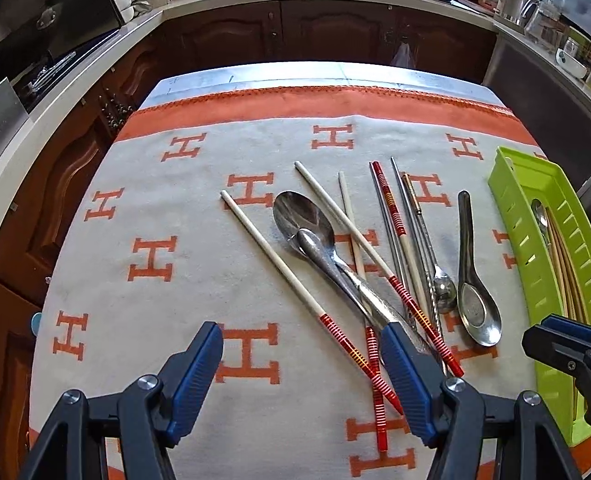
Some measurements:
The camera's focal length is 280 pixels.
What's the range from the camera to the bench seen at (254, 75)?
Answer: 41.3 cm
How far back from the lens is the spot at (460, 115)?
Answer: 34.5 cm
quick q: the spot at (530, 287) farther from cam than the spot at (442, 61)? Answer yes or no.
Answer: no
